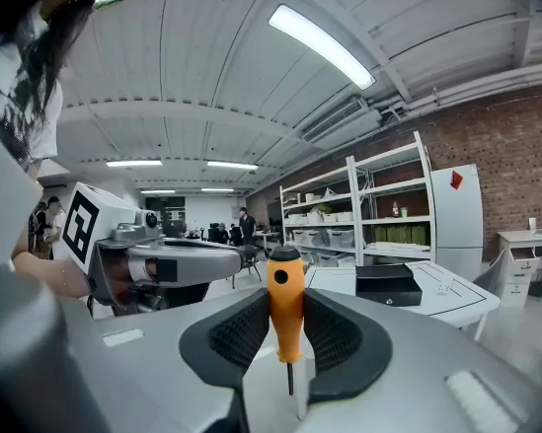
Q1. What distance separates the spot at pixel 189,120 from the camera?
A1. Roughly 2181 millimeters

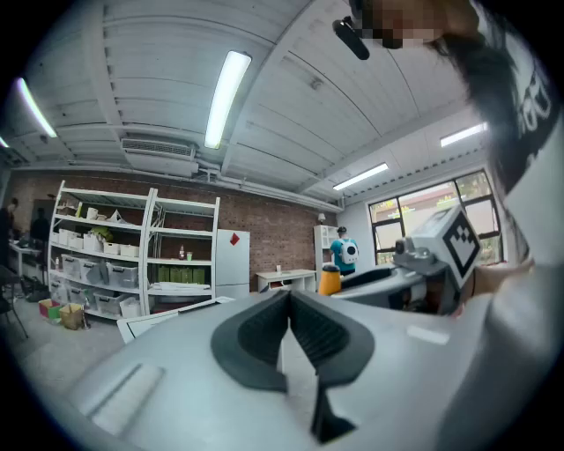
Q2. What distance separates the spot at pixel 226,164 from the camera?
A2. Roughly 2192 millimeters

